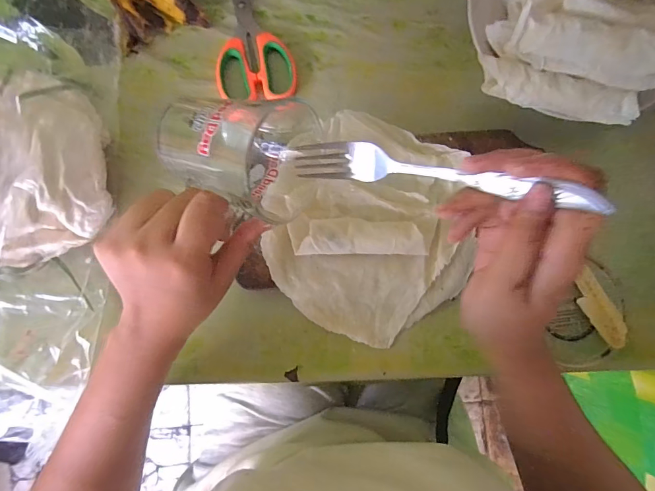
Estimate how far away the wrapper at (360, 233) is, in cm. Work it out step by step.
Edges: (288, 236), (433, 236)
Real span ≈ 12.8 cm
Span in pixels = 433 − 288 = 145 px
Focal length ≈ 380 px
Depth = focal length × real span ÷ span in pixels = 380 × 12.8 ÷ 145 = 33.5 cm
